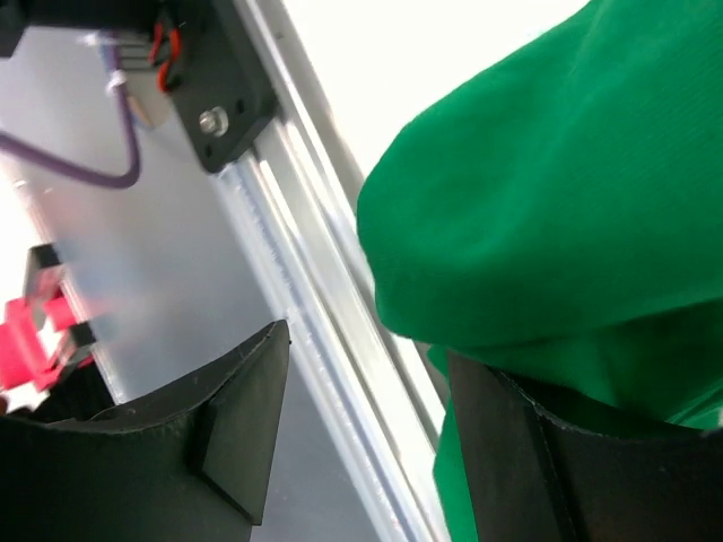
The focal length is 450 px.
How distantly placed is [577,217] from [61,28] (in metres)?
0.228

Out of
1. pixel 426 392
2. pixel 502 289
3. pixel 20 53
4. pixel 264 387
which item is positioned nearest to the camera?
pixel 502 289

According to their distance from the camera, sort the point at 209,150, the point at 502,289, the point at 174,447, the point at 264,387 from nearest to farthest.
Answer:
the point at 174,447 < the point at 502,289 < the point at 264,387 < the point at 209,150

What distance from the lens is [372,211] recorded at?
10.8 cm

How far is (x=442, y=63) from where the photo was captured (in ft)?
0.460

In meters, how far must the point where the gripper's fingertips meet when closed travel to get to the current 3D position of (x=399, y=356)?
0.048

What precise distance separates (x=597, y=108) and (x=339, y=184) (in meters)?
0.121

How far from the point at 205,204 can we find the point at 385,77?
0.515ft

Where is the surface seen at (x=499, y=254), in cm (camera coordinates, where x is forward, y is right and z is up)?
(8.8, 2.5, 0.5)

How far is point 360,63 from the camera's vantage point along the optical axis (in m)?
0.162

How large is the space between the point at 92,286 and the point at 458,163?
1.740 feet

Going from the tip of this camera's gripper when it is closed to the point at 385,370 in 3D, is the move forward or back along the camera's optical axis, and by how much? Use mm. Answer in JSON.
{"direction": "forward", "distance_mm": 52}

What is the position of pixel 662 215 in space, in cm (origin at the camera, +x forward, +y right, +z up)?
(7.4, 4.9, 1.1)

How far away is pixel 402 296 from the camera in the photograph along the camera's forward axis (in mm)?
103

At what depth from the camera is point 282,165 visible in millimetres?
206

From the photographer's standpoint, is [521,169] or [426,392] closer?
[521,169]

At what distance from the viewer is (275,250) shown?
0.231 m

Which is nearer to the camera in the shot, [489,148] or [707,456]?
[707,456]

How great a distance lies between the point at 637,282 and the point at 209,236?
248 mm

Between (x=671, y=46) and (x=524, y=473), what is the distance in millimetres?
73

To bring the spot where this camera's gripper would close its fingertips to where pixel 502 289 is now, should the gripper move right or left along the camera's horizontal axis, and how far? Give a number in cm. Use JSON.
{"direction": "right", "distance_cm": 2.8}

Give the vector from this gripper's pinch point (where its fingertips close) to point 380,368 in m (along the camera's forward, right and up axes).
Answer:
(0.054, 0.006, -0.024)

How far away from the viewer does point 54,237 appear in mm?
547

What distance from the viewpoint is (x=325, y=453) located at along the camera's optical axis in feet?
0.871

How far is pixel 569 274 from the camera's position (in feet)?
0.274

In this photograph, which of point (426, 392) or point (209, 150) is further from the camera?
point (209, 150)

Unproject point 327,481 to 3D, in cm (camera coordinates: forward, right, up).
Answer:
(27.7, -2.7, -12.7)
